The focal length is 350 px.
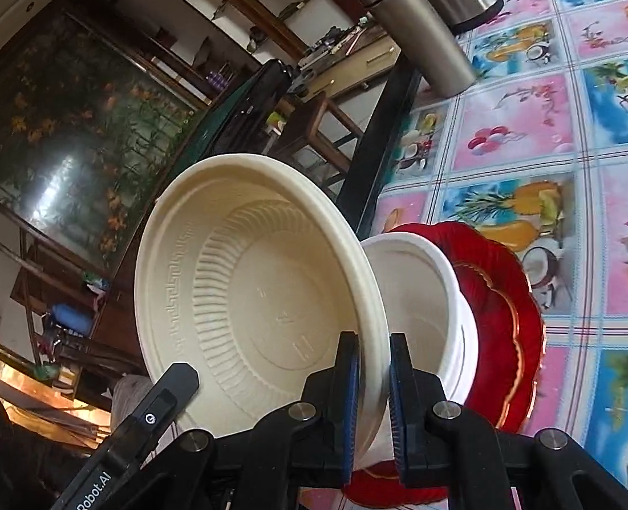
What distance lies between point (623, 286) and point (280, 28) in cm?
304.7

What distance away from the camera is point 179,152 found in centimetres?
282.7

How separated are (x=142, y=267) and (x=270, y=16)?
2.990 metres

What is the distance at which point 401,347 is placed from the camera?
10.4 centimetres

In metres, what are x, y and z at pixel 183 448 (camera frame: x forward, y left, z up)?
(0.070, 0.032, -0.045)

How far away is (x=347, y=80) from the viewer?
2.351 m

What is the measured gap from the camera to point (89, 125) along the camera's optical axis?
93.87 inches

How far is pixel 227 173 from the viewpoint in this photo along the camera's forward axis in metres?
0.138

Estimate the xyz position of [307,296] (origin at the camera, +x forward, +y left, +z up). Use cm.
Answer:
(16.5, 0.3, -1.9)

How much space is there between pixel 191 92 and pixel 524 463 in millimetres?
3565

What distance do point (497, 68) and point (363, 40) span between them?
2147mm

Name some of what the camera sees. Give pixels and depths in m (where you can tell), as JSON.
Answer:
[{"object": "white bowl", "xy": [416, 282]}, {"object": "cream bowl", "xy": [256, 293], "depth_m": 0.181}]

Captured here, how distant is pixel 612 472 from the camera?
0.109 m

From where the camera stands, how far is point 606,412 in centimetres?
13.1

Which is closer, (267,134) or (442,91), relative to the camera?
(442,91)

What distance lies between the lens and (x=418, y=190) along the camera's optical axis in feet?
1.107

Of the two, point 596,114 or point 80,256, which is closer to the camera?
point 596,114

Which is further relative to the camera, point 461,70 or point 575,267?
point 461,70
